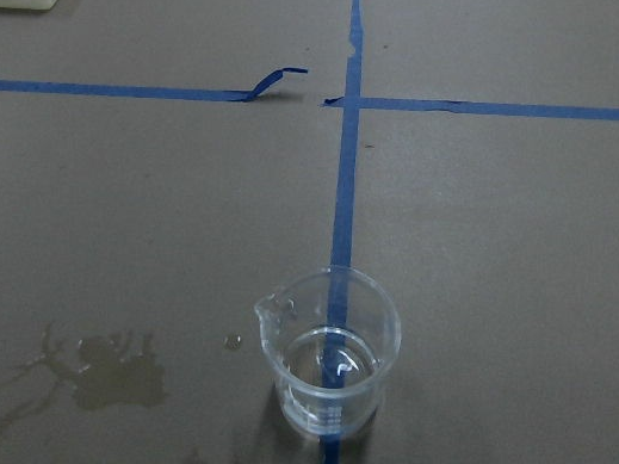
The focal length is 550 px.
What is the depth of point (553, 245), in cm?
28.3
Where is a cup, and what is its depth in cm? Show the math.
Position in the image: (330, 326)
Edges: (311, 275), (361, 427)
Size in pixels = √((361 - 311)² + (427 - 275)²) = 160 px
Actual size ≈ 7.3 cm
Depth = focal length · actual size / size in pixels = 550 · 7.3 / 160 = 25.1 cm
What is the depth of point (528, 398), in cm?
23.5
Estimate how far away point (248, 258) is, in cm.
28.2
